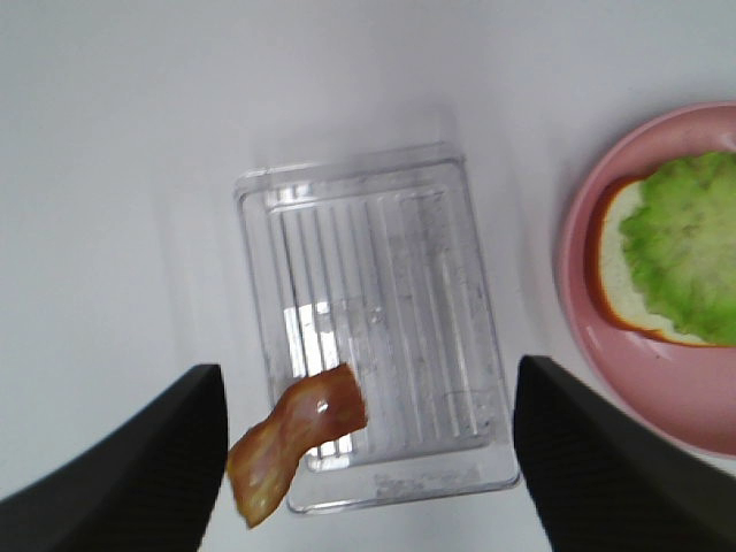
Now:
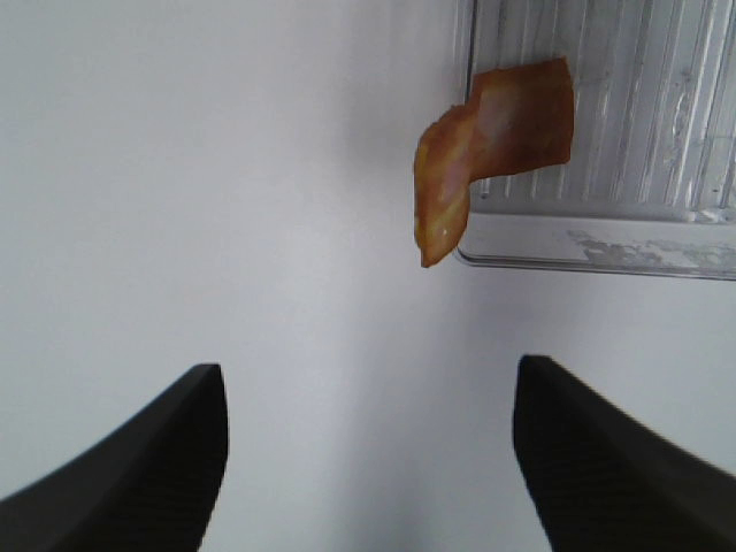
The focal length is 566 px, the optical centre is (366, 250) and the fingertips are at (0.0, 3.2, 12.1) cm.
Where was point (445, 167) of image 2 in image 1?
[252, 463]
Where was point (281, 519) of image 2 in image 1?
out of view
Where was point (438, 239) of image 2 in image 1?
[257, 509]
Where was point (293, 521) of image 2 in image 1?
out of view
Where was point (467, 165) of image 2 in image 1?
[274, 454]
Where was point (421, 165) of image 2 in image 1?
[231, 468]
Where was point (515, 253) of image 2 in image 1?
[332, 501]
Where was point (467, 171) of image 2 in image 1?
[277, 456]
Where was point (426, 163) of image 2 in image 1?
[233, 468]
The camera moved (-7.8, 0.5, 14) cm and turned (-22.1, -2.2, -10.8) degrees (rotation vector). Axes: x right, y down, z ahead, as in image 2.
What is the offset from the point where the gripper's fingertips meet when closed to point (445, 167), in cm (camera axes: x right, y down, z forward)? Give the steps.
Same point in image 1: (252, 463)
Lens distortion: small
With the camera's turn undone = (252, 463) rotated by (22.1, 2.2, 10.8) degrees = (265, 215)
Disparity in x = 265 - 445 = -180 px
Pixels from centre = 265 - 366 = -101 px
Depth = (focal length * move right - pixels from centre * move ahead) / disparity = (566 * (-7.8) - (-101) * 14) / (-180) = (-4414.8 - (-1414)) / (-180) = -3000.8 / (-180) = 16.7 cm
Right of the camera = (x - centre x) * depth / focal length = (445 - 366) * 16.7 / 566 = 2.3 cm
Down from the camera = (y - centre y) * depth / focal length = (167 - 250) * 16.7 / 566 = -2.4 cm
From the fingertips = (right, down, depth) - fingertips = (2.3, -2.4, 16.7) - (0.0, 3.2, 12.1) = (2.3, -5.6, 4.6) cm
Is that point where the fingertips would close? no
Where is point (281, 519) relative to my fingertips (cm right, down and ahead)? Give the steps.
Same point in image 1: out of view, so can't triangulate
Estimated depth ≈ 31.1 cm
Right of the camera ≈ -4.6 cm
Down from the camera ≈ 14.6 cm
From the fingertips = (right, down, depth) - fingertips = (-4.6, 14.6, 31.1) - (0.0, 3.2, 12.1) = (-4.6, 11.4, 19.0) cm
Is that point where the fingertips would close? no
